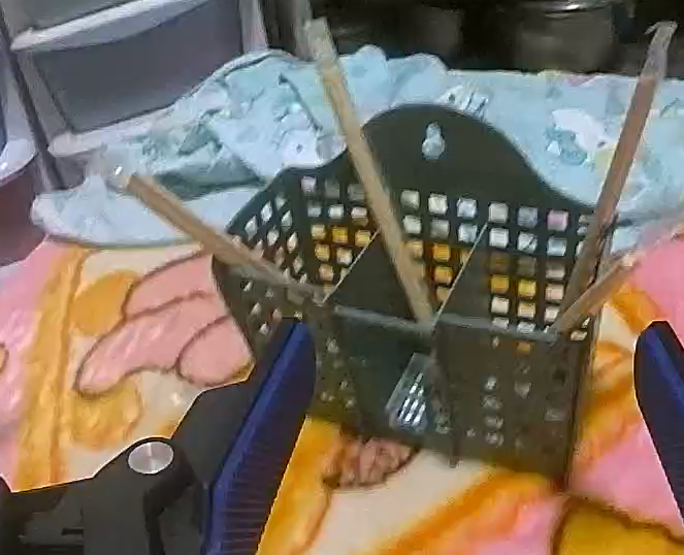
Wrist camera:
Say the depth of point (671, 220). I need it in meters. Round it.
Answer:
0.41 m
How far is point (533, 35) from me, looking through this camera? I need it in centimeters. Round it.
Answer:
89 cm
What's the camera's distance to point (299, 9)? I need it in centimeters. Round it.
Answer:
73 cm
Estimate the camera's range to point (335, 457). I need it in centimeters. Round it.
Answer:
33 cm
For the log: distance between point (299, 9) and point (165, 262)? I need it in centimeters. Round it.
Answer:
40 cm
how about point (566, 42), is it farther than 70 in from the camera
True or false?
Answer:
false
